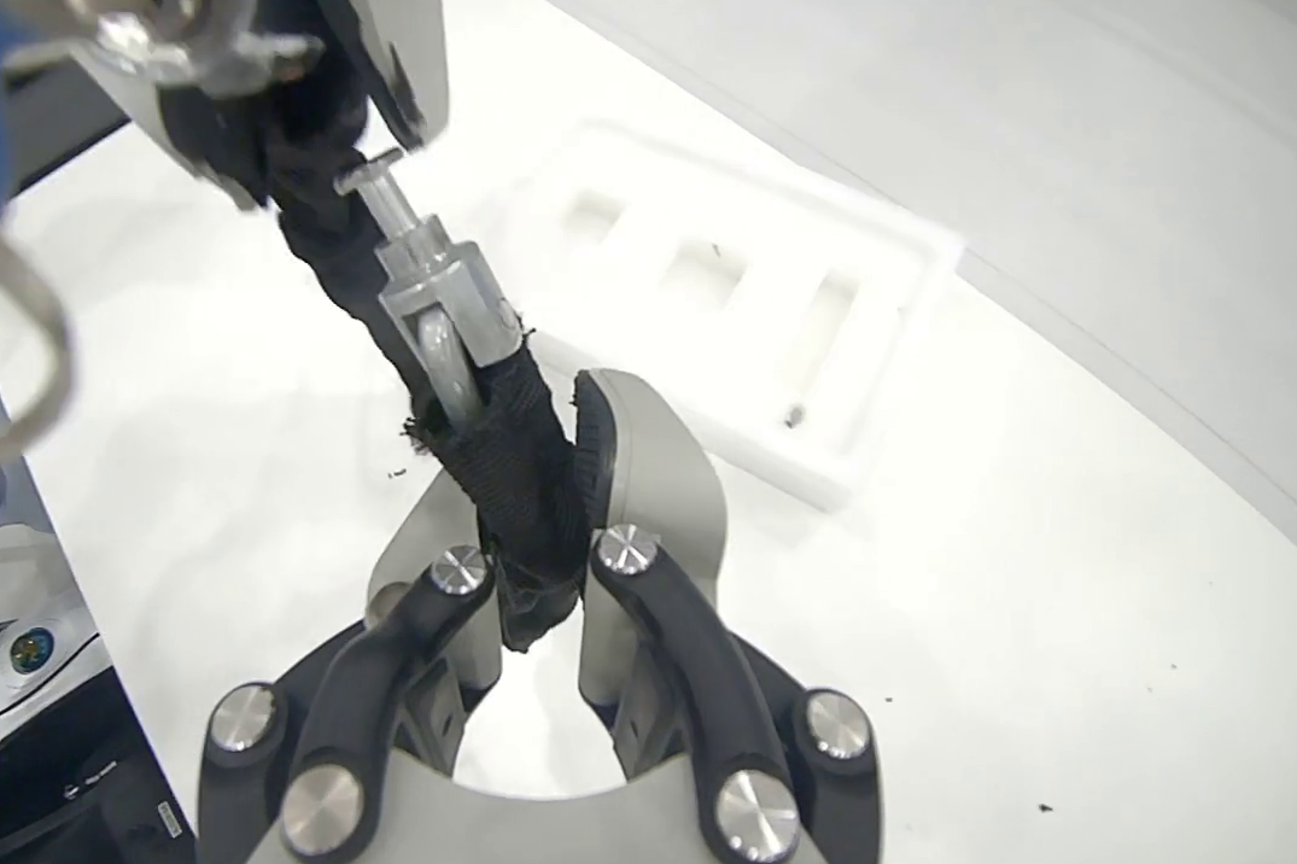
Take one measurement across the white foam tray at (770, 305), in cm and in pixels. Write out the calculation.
Physical size ≈ 29.8 cm
Edge pixels: (502, 194), (898, 375)
Size in pixels = √((898 - 502)² + (375 - 194)²) = 435 px
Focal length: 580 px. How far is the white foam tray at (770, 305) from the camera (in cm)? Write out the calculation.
Distance = focal length · physical size / size in pixels = 580 · 29.8 / 435 = 39.7 cm
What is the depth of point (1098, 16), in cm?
132.7
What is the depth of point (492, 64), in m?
0.522
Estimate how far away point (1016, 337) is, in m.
0.384
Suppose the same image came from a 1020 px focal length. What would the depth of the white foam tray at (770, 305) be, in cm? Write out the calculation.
Distance = focal length · physical size / size in pixels = 1020 · 29.8 / 435 = 69.9 cm
